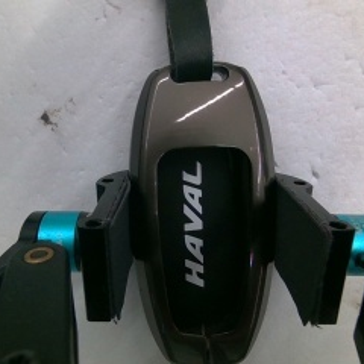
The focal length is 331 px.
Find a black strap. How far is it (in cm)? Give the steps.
Position in the image: (190, 38)
Edge pixels: (169, 42), (211, 37)
Apparent size = √((211 - 169)² + (42 - 37)²) = 42 px
Actual size ≈ 1.1 cm
Distance from the camera = focal length · actual size / apparent size = 331 · 1.1 / 42 = 8.7 cm
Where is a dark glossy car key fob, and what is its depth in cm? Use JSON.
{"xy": [199, 228], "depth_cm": 8.3}
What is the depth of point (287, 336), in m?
0.11
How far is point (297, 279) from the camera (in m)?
0.07
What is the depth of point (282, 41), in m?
0.10
